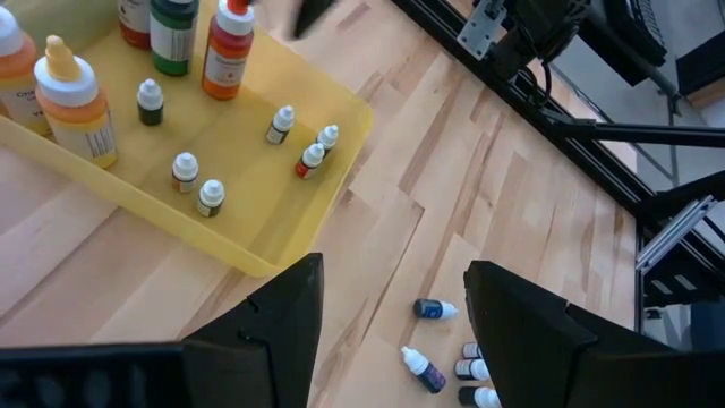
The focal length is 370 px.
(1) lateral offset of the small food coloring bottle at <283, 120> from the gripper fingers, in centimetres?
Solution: 8.6 to the left
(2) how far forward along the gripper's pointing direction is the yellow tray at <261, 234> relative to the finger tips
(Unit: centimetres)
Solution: 20.1
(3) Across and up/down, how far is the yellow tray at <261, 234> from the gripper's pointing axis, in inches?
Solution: 4.1 to the left, 3.1 down
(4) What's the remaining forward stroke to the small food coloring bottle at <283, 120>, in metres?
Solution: 0.246
